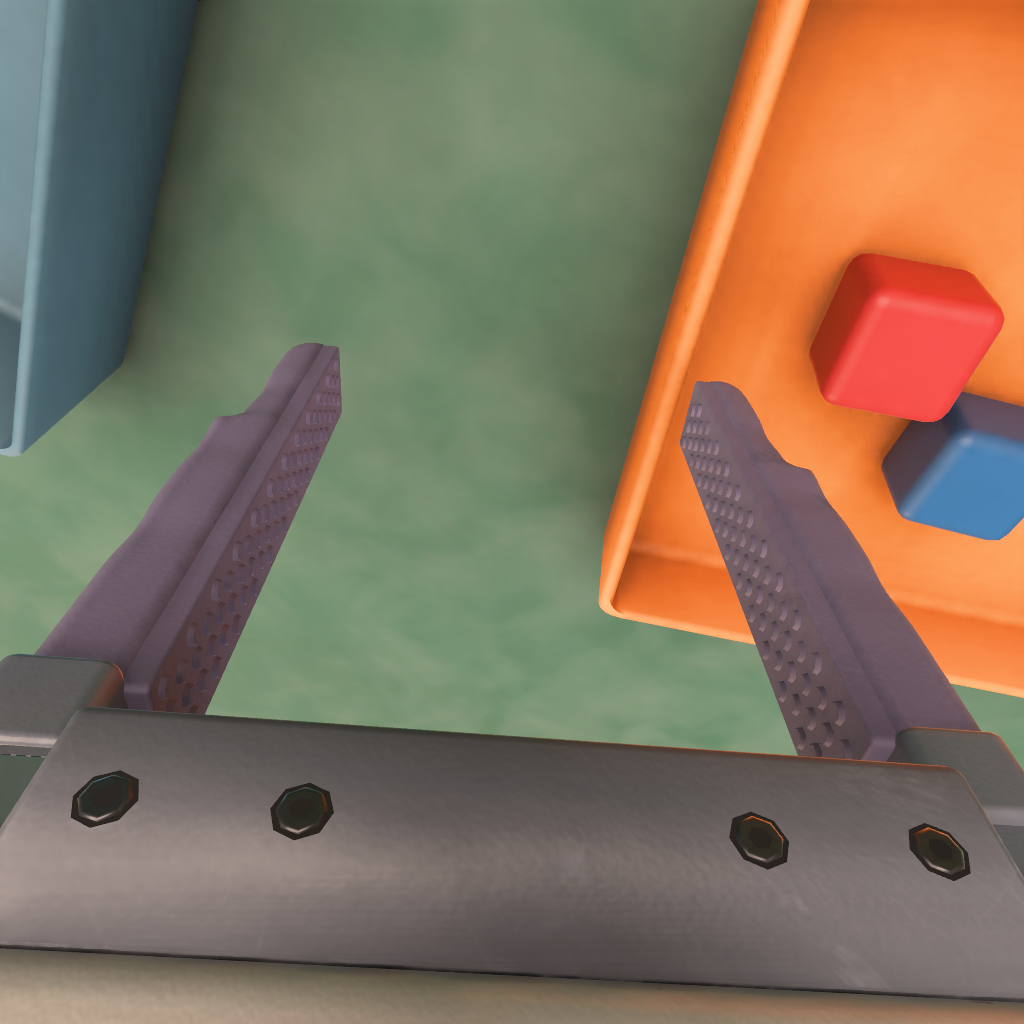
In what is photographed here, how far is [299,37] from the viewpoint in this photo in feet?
0.61

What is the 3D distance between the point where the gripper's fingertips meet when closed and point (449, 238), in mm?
78

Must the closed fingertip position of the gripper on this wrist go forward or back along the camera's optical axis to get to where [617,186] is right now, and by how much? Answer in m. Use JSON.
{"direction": "forward", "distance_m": 0.033}

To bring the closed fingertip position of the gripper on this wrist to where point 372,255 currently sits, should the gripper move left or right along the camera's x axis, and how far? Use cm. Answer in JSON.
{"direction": "left", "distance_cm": 4.5}

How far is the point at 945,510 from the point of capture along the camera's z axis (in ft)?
0.69

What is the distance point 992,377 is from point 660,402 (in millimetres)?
105

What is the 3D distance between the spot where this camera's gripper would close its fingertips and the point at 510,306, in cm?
7.3

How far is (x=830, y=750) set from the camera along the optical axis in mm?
90

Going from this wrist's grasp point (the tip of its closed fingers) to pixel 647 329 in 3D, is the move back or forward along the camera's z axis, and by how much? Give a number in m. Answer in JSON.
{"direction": "forward", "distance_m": 0.060}

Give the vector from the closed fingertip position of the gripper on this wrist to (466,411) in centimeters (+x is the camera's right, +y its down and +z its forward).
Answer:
(-1.7, -0.9, 9.1)

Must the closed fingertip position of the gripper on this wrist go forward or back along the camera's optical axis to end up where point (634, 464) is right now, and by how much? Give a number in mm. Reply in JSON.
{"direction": "forward", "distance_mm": 61}

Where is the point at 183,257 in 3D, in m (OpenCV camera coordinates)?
(-0.109, -0.084, 0.234)

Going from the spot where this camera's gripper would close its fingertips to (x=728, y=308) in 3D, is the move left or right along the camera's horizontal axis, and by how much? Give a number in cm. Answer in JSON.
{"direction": "right", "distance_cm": 6.4}

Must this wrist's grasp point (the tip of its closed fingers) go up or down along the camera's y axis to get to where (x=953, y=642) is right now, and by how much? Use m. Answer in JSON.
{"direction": "down", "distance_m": 0.076}

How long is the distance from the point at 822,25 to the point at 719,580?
17.7 centimetres

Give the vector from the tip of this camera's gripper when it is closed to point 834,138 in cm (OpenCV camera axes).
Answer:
(8.1, -6.7, 1.3)

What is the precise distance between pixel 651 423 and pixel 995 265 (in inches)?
3.97

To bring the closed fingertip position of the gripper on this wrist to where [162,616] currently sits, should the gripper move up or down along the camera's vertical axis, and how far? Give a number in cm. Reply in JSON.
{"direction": "down", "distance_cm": 4.0}

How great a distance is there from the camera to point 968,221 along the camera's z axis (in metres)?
0.19

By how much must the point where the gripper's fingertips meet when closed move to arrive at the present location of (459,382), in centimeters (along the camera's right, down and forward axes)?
(-1.9, -1.9, 8.4)
